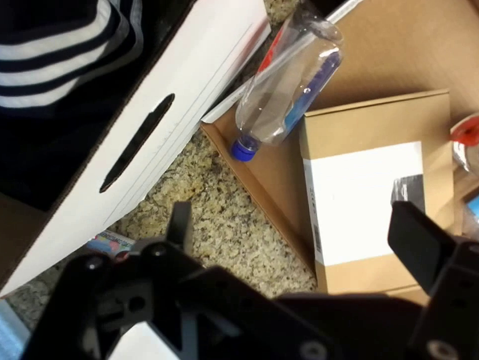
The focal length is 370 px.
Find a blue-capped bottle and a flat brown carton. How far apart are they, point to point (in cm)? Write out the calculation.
Blue-capped bottle: pixel (272, 107), depth: about 38.8 cm
Flat brown carton: pixel (367, 122), depth: about 40.0 cm
Offset across the image: about 10.6 cm
Depth offset = 40.0 - 38.8 = 1.2 cm
Total distance = sqrt(offset across the image^2 + depth offset^2) = sqrt(10.6^2 + 1.2^2) = 10.7 cm
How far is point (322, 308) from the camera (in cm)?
9.4
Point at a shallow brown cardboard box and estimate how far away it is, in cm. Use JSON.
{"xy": [432, 45], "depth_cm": 41.3}
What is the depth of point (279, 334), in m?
0.07
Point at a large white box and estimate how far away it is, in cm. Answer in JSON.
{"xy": [203, 65], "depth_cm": 29.6}
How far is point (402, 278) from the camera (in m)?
0.42
